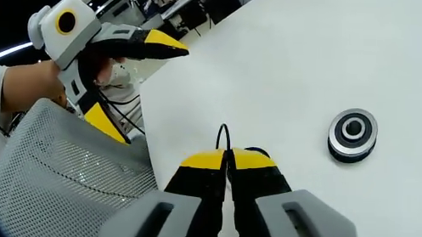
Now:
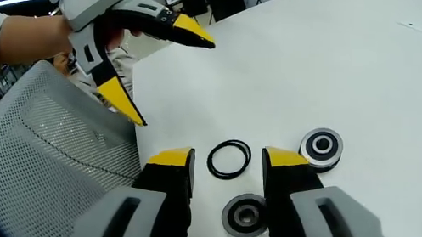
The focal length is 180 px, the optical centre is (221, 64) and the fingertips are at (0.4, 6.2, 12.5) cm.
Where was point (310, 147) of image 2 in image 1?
[340, 134]
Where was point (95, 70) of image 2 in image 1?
[81, 100]
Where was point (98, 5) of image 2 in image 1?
[77, 42]
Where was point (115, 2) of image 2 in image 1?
[93, 35]
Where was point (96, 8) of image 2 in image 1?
[76, 45]
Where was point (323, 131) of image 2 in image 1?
[351, 112]
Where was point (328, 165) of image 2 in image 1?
[364, 151]
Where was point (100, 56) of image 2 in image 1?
[85, 87]
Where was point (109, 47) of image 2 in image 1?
[98, 77]
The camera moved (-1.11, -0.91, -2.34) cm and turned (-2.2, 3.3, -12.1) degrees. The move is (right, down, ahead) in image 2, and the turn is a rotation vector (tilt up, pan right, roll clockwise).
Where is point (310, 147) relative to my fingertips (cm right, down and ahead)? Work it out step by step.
In image 1: (340, 134)
Lens distortion: too large to triangulate
Estimated depth ≈ 13.8 cm
Right of the camera ≈ 8.1 cm
Down from the camera ≈ 7.6 cm
Offset = (right, down, depth) − fingertips = (8.1, 7.6, 13.8) − (0.4, 6.2, 12.5) = (7.7, 1.4, 1.3) cm
If I closed now, would that point be between the fingertips? no
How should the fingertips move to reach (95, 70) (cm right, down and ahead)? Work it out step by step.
In image 1: (81, 100)
Lens distortion: too large to triangulate
Estimated depth ≈ 13.5 cm
Right of the camera ≈ -11.5 cm
Down from the camera ≈ 0.5 cm
Offset = (right, down, depth) − fingertips = (-11.5, 0.5, 13.5) − (0.4, 6.2, 12.5) = (-11.9, -5.7, 1.0) cm
If I closed now, would that point be between the fingertips? no
